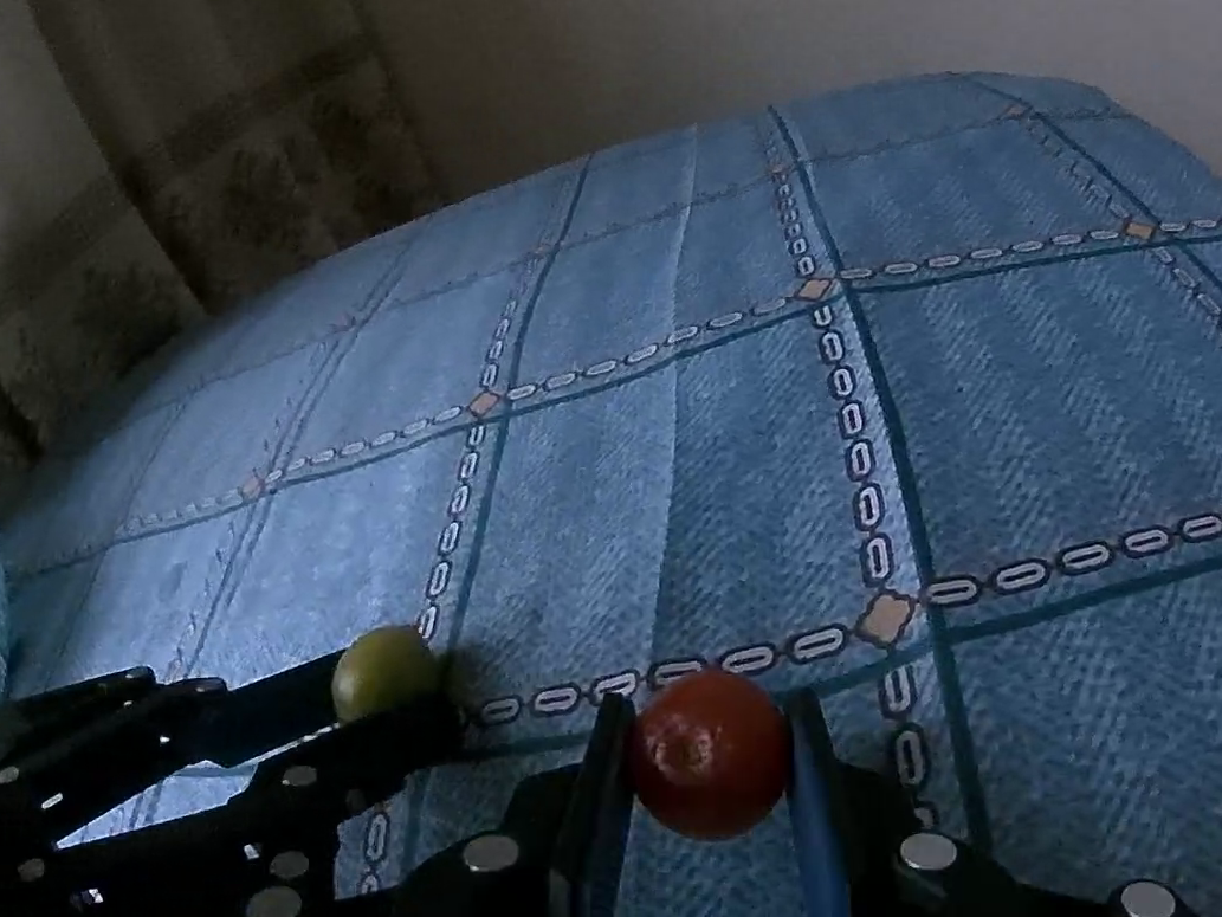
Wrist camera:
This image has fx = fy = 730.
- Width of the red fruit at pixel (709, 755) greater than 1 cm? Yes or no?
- Yes.
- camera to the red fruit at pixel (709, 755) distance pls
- 107 mm.
